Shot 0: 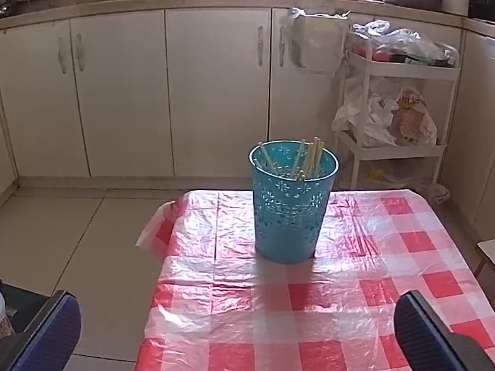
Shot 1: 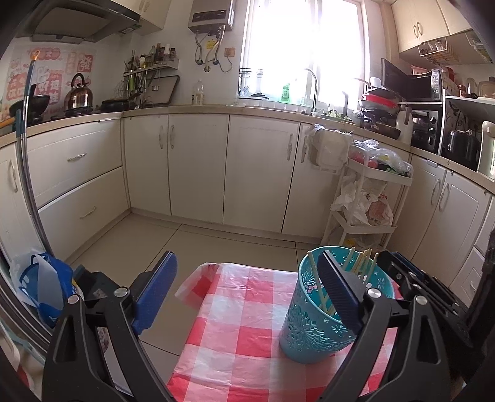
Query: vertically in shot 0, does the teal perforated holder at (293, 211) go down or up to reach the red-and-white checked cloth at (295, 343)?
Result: down
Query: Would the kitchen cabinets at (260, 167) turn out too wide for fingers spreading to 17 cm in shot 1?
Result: Yes.
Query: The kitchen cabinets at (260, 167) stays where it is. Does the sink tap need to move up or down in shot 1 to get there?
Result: down
